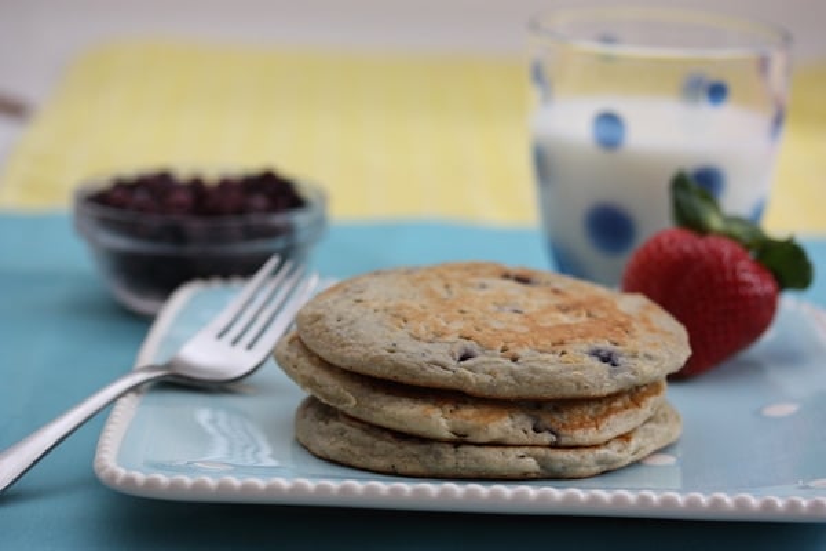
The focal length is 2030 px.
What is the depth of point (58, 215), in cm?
80.1
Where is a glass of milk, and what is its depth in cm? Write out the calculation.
Location: (647, 123)
Opposite edges: (540, 211), (774, 26)
Size in the image = sqrt((774 - 540)^2 + (211 - 26)^2) = 298 px
Real size ≈ 10.2 cm
Distance = focal length * real size / size in the image = 2030 * 10.2 / 298 = 69.5 cm
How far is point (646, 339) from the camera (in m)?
0.519
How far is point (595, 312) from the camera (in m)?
0.538
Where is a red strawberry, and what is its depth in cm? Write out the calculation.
Location: (715, 276)
Opposite edges: (672, 182), (764, 331)
Size in the image = sqrt((764 - 672)^2 + (331 - 182)^2) = 175 px
Real size ≈ 5.2 cm
Distance = focal length * real size / size in the image = 2030 * 5.2 / 175 = 60.3 cm
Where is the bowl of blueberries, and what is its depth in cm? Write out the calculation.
Location: (193, 227)
Opposite edges: (86, 238), (325, 211)
Size in the image = sqrt((325 - 86)^2 + (238 - 211)^2) = 241 px
Real size ≈ 8.0 cm
Distance = focal length * real size / size in the image = 2030 * 8.0 / 241 = 67.4 cm
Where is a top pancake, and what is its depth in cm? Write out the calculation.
Location: (492, 332)
Opposite edges: (296, 318), (687, 346)
Size in the image = sqrt((687 - 296)^2 + (346 - 318)^2) = 392 px
Real size ≈ 9.9 cm
Distance = focal length * real size / size in the image = 2030 * 9.9 / 392 = 51.3 cm
